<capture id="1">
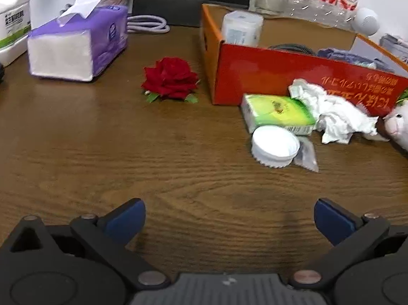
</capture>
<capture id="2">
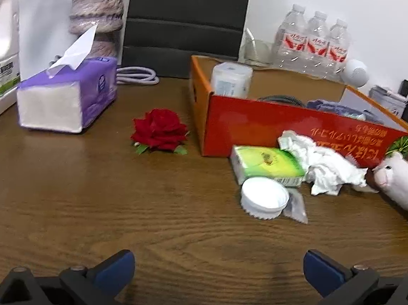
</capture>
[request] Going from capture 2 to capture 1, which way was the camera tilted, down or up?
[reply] down
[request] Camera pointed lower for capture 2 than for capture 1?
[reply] no
